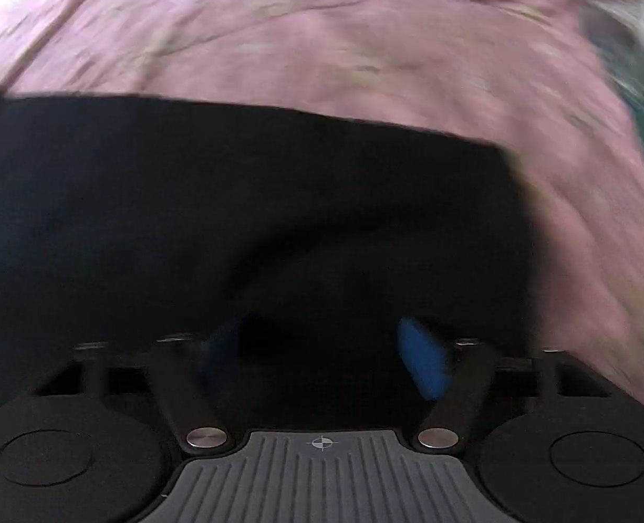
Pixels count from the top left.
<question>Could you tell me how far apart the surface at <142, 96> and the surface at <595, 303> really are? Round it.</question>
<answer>32 centimeters.</answer>
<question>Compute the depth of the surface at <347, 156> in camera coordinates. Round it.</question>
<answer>21 centimeters.</answer>
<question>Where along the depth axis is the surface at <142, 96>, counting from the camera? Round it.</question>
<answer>24 centimeters.</answer>
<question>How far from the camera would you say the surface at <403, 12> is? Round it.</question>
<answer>33 centimeters.</answer>
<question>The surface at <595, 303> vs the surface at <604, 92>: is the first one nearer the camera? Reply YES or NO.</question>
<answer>YES.</answer>
